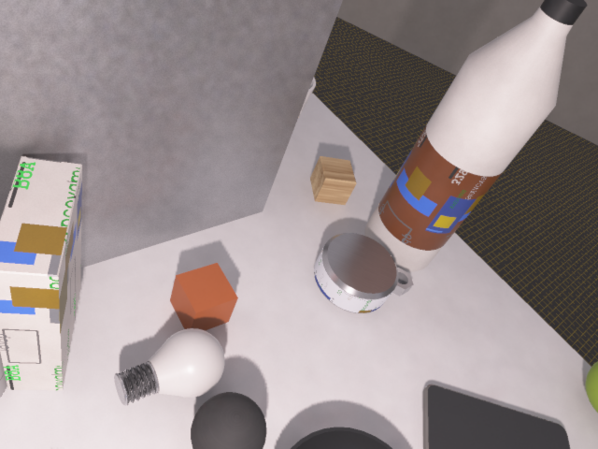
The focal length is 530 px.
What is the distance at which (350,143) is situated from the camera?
735 millimetres

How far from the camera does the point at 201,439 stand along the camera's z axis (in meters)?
0.37

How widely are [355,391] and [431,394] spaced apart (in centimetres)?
7.4

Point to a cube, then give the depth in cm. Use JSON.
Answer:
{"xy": [333, 181], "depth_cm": 61.0}

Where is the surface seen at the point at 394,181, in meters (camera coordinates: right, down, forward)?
(0.104, -0.046, 0.569)

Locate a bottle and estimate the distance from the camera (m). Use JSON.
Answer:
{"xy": [474, 135], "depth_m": 0.468}

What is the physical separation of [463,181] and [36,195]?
365 millimetres

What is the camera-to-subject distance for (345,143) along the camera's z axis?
0.73 m

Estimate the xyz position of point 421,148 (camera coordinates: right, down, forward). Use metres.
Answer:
(0.121, -0.075, 0.519)

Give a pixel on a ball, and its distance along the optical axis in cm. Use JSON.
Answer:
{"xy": [229, 424], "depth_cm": 37.2}

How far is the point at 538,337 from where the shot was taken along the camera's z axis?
1.969ft

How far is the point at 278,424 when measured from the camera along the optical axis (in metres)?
0.44

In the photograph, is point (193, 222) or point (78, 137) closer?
point (78, 137)

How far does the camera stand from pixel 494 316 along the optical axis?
60.0cm

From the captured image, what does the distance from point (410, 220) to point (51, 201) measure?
13.86 inches

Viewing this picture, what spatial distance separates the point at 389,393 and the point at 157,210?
27.4 centimetres

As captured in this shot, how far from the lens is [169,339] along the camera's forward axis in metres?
0.42

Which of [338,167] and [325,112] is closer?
[338,167]

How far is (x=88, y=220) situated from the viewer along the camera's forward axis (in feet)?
1.44
